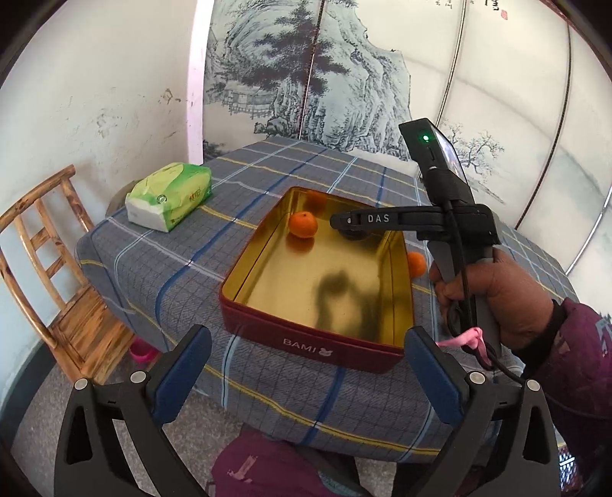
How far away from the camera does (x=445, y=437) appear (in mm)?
159

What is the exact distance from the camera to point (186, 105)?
834mm

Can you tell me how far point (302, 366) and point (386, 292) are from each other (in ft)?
0.48

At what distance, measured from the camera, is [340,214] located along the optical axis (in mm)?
261

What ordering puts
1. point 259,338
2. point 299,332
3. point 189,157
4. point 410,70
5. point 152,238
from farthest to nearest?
point 189,157, point 410,70, point 152,238, point 259,338, point 299,332

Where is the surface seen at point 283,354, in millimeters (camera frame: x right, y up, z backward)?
(-23, -90, -208)

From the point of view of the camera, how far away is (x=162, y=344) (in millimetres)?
259

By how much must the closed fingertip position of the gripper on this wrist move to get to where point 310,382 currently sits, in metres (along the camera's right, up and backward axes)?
(0.003, -0.078, -0.064)

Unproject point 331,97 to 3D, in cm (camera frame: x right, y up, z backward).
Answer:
(9.0, 59.4, -71.3)

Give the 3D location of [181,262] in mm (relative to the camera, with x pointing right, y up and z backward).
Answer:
(-159, -5, -266)

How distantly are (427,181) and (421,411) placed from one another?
0.21 m

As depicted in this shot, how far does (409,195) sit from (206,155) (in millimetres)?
959

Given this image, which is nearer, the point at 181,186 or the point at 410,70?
the point at 181,186

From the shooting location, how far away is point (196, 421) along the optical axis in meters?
0.57

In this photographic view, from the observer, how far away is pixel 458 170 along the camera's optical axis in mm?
162

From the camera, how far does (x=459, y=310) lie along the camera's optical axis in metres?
0.17

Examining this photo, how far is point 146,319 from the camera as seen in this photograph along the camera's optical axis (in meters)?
0.25

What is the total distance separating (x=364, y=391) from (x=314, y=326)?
0.279 feet

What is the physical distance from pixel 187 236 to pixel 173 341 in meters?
0.15

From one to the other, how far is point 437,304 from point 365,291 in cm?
10.9

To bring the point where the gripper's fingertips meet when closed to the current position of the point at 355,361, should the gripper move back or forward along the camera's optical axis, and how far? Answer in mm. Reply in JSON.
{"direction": "forward", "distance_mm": 64}

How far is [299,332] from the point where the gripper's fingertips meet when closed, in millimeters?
55

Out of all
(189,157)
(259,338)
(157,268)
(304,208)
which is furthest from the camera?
(189,157)

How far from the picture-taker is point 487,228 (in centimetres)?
12.7

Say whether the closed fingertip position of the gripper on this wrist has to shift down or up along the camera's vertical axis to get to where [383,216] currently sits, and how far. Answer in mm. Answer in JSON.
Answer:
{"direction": "up", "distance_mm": 69}

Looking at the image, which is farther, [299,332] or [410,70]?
[410,70]

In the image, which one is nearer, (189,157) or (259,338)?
(259,338)
